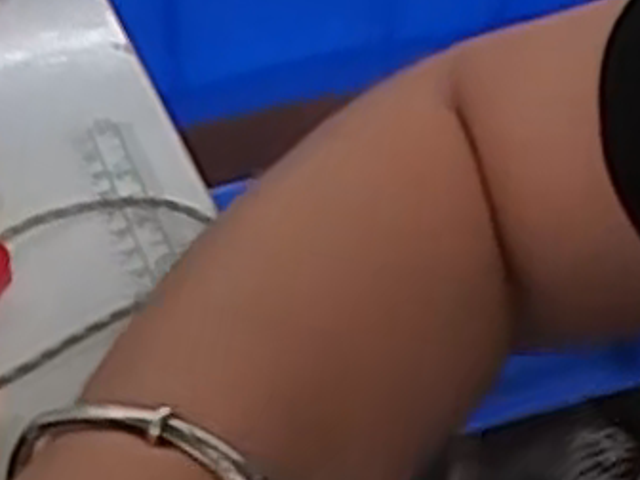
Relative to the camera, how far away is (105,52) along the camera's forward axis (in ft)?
1.574

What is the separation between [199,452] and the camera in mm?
250

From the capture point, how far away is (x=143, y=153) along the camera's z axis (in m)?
0.440

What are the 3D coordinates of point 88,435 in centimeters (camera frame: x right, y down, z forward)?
(-4.4, 3.7, 25.2)

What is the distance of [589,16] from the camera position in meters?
0.348

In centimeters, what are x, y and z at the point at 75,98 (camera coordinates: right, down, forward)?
(-8.4, -4.9, 46.0)

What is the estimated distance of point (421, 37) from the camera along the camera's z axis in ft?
3.542

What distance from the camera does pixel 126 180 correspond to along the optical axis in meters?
0.433

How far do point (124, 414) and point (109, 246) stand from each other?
16.2 centimetres

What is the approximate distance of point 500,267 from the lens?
1.055ft

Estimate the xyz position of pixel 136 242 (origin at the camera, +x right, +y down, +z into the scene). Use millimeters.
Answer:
(-57, 1, 413)

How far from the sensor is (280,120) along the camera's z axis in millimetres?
872

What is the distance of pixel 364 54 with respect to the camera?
3.373 ft
